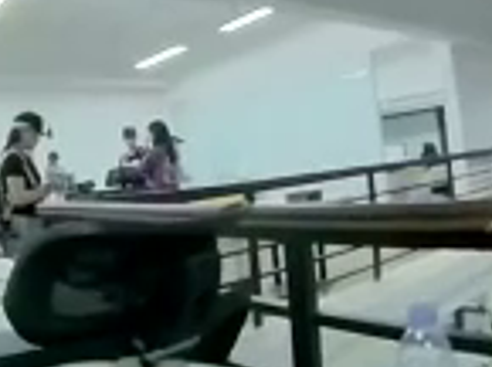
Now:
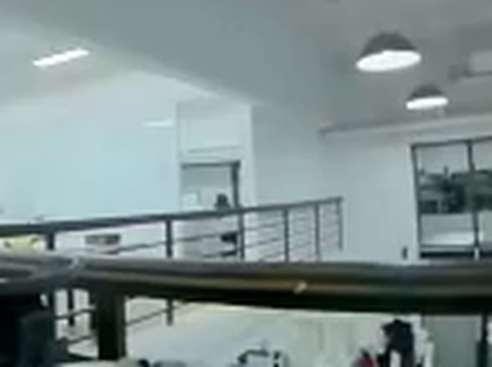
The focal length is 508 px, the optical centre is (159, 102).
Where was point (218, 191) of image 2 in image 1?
[424, 140]
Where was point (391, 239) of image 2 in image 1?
out of view
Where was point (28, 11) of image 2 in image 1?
out of view
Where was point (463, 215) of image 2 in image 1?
out of view
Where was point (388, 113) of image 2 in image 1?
out of view
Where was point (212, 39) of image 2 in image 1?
out of view
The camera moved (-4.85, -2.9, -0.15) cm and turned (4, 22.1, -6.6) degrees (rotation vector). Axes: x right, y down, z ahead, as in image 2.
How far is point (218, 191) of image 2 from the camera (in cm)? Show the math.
In image 1: (424, 140)
Lens distortion: too large to triangulate
Depth ≈ 588.1 cm
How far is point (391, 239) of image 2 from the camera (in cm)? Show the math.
In image 1: out of view, so can't triangulate
Depth ≈ 641.0 cm
